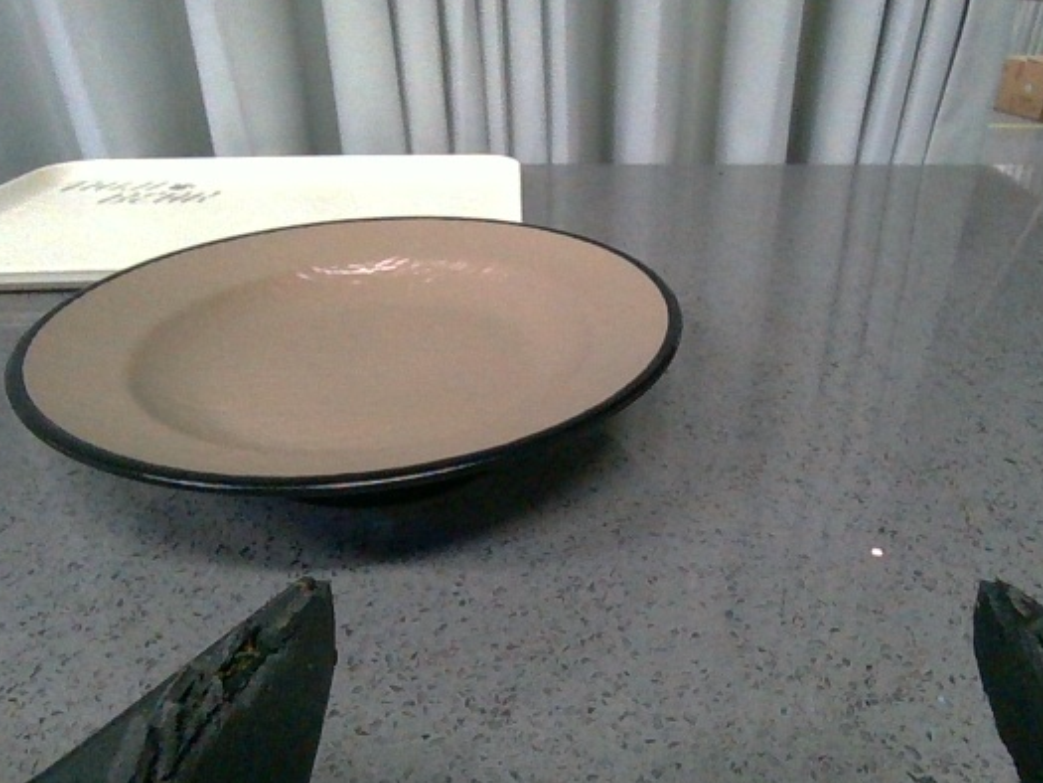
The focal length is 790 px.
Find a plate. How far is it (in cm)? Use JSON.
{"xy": [366, 356], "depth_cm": 32.4}
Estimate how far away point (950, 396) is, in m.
0.332
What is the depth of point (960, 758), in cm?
17.9
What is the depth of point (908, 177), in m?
0.662
